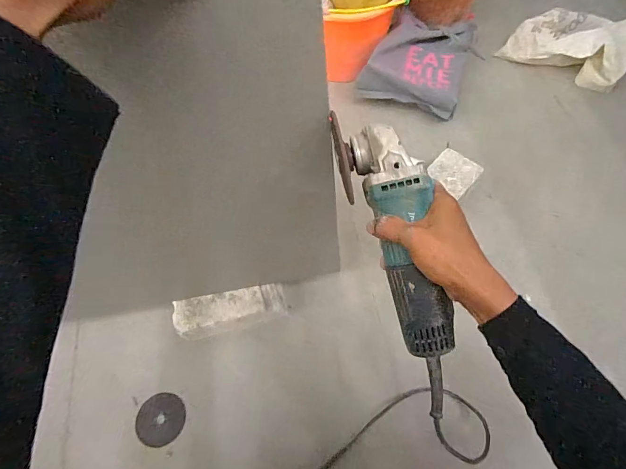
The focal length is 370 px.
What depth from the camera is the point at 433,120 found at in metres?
0.930

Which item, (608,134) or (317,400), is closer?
(317,400)

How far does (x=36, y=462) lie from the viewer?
0.666m

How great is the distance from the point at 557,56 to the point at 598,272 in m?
0.589

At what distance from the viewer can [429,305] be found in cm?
36.9

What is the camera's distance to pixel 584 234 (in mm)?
770

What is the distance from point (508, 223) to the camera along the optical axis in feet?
2.722

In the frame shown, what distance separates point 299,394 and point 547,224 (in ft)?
2.131

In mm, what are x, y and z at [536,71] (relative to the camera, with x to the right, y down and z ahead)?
(613, -445, 989)

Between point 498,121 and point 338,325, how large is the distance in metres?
0.673

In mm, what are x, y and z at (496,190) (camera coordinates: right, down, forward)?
(439, -103, 859)

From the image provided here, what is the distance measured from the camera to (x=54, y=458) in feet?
2.204

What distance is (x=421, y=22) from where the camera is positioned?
94.2cm

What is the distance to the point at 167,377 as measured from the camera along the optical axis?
714 millimetres

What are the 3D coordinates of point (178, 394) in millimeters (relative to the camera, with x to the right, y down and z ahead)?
(-244, 296, 699)

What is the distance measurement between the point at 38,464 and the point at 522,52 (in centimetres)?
140.3

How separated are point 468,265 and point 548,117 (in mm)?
836

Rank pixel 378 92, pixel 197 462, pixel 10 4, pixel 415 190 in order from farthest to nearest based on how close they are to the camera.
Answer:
1. pixel 378 92
2. pixel 197 462
3. pixel 415 190
4. pixel 10 4

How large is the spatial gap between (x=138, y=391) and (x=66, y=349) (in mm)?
162

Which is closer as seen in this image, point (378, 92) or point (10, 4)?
point (10, 4)

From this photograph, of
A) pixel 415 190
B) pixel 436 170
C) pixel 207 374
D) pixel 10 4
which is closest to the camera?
pixel 10 4

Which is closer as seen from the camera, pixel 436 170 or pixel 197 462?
pixel 197 462

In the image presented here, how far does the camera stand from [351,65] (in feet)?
2.947
